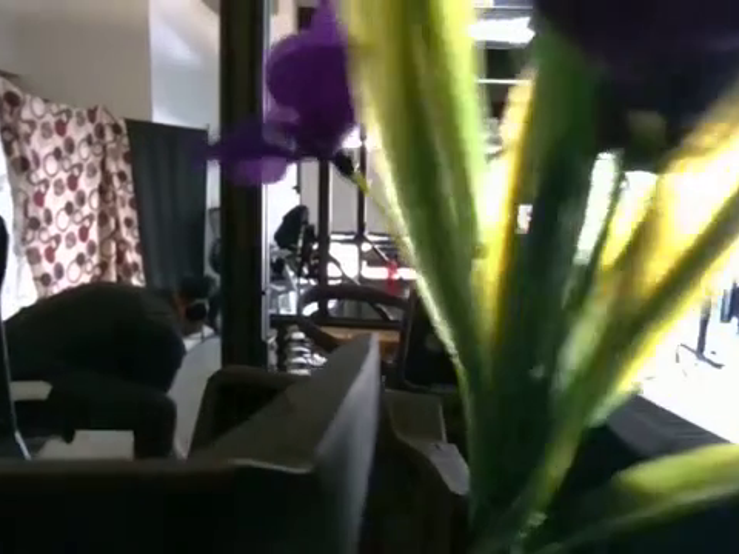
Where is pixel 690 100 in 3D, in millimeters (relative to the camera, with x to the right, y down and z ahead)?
(45, -25, 66)

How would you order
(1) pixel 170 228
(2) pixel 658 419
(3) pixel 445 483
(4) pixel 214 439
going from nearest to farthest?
1. (2) pixel 658 419
2. (3) pixel 445 483
3. (4) pixel 214 439
4. (1) pixel 170 228

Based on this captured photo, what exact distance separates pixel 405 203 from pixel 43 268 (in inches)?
135.84

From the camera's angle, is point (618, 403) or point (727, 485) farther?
point (618, 403)

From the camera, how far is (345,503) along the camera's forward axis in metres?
0.073

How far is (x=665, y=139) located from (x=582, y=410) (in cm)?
4.1

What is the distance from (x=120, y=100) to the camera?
3.687 meters

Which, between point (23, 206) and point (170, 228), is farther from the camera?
point (170, 228)

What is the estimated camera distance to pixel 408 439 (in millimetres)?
159

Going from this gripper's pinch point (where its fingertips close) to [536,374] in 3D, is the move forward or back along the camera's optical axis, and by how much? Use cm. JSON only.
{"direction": "back", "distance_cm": 2.9}

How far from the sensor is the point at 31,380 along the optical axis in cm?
163.2

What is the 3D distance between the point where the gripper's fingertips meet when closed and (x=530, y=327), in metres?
0.032

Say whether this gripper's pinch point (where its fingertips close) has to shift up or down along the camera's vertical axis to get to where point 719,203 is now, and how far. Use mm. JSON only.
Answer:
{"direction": "up", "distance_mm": 28}

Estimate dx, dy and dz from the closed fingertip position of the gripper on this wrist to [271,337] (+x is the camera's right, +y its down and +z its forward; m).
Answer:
(-0.112, 0.041, 0.383)

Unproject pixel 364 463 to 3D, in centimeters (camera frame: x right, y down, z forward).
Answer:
(-0.1, 3.3, 8.8)

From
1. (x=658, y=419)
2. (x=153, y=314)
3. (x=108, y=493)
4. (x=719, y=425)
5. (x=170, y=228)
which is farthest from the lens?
(x=170, y=228)

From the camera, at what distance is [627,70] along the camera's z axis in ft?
0.218

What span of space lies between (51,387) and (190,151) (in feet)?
9.069

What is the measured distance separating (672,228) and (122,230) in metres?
3.961

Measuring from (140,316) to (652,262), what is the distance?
1.985 m

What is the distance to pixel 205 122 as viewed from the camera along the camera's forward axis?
14.396 ft

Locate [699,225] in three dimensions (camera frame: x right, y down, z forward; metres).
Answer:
(0.048, -0.007, 0.068)

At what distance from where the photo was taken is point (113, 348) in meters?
1.798

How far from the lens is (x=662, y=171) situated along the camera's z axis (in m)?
0.069

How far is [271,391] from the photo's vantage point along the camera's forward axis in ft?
0.611

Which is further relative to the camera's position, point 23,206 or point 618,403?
point 23,206
